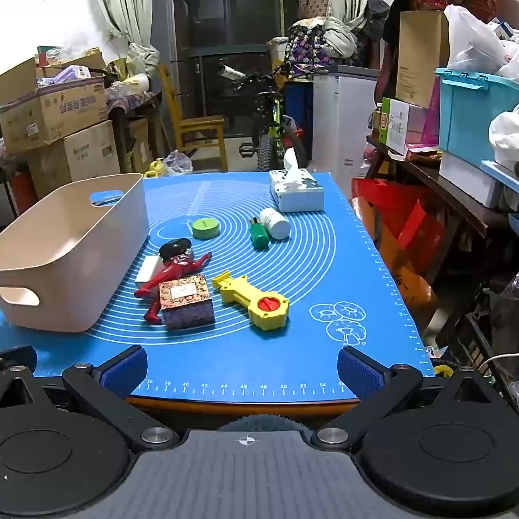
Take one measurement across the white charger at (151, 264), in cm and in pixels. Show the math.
Real size ≈ 4.2 cm
Endpoints: (136, 276), (160, 258)
Size in the image = √((160 - 136)² + (276 - 258)²) = 30 px
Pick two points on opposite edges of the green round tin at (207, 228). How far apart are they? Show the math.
Real size ≈ 5.3 cm
Endpoints: (191, 228), (220, 228)
Size in the image = 220 - 191 = 29 px
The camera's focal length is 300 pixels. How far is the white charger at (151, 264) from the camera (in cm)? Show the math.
Depth = focal length × real size / size in the image = 300 × 4.2 / 30 = 42.0 cm
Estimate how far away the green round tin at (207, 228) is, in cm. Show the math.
Depth = focal length × real size / size in the image = 300 × 5.3 / 29 = 54.8 cm
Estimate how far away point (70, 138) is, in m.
0.96
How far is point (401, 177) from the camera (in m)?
1.25
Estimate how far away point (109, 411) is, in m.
0.07
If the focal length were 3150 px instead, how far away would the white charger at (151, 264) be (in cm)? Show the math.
Depth = focal length × real size / size in the image = 3150 × 4.2 / 30 = 441.0 cm
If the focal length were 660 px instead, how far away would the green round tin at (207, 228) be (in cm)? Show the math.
Depth = focal length × real size / size in the image = 660 × 5.3 / 29 = 120.6 cm
